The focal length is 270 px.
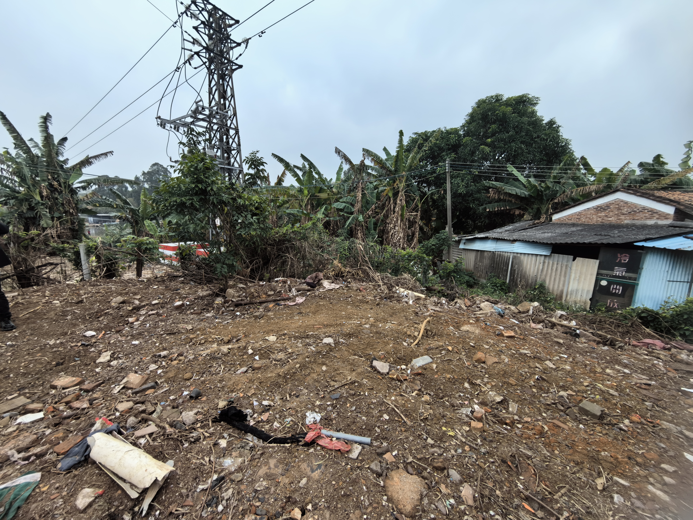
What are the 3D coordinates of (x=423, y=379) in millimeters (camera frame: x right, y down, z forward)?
(762, 1186, 2662)

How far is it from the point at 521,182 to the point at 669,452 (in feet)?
42.8

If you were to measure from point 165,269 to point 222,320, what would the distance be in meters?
3.13

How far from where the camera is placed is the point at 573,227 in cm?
955

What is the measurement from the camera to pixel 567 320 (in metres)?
4.97

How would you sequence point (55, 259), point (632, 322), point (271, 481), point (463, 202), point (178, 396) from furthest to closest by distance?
point (463, 202) → point (55, 259) → point (632, 322) → point (178, 396) → point (271, 481)

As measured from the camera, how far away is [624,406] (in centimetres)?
251

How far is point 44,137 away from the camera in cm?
953

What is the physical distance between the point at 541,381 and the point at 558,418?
48 cm

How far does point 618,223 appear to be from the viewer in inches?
369

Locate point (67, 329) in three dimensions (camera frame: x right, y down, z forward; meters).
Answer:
(-3.69, 0.92, 3.55)

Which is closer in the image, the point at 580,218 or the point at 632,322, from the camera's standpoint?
the point at 632,322

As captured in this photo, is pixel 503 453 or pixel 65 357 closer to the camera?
pixel 503 453

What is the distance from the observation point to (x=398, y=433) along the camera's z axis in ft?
6.47

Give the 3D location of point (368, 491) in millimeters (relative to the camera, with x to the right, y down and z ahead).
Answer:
(129, 1377, 1596)

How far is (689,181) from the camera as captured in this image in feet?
37.0

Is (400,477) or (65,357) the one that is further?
(65,357)

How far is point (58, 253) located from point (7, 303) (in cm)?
340

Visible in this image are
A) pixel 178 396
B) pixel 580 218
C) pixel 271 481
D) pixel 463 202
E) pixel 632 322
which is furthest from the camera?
pixel 463 202

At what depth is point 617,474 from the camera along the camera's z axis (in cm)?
179

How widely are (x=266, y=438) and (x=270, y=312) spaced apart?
8.51 feet

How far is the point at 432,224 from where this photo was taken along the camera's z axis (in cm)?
1523

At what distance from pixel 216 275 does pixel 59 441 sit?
129 inches
